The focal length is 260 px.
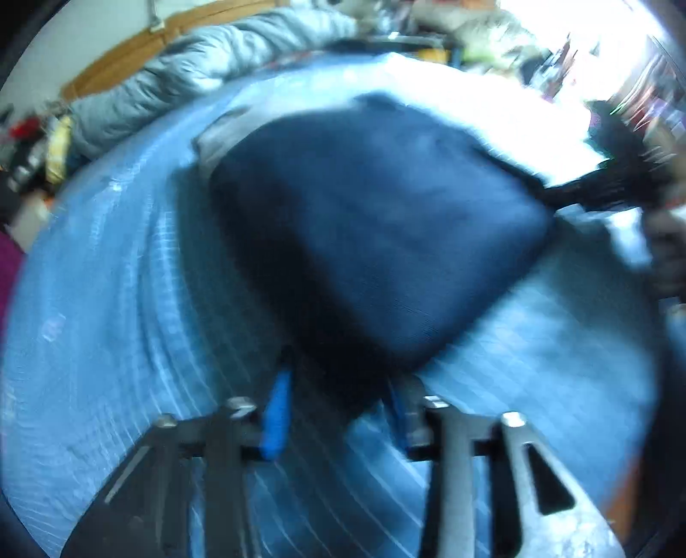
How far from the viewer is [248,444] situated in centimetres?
6.5

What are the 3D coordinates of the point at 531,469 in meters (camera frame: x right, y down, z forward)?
(0.053, 0.051, 0.046)

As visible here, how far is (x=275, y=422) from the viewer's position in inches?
3.02

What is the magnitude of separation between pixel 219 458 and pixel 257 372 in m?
0.070

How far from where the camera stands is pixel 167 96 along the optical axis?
0.605m

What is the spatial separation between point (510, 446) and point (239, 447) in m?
0.080

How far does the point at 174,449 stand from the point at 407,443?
2.84 inches

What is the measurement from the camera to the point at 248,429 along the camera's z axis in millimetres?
70

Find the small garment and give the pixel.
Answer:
(377, 231)

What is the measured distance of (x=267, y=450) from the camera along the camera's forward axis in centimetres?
6.5

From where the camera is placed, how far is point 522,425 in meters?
0.064

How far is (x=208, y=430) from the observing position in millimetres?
67

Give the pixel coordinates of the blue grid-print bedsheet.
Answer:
(107, 300)

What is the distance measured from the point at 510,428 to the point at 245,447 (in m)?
0.084

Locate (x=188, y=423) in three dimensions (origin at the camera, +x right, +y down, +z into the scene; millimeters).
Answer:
(-51, 45, 69)

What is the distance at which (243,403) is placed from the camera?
0.079 m
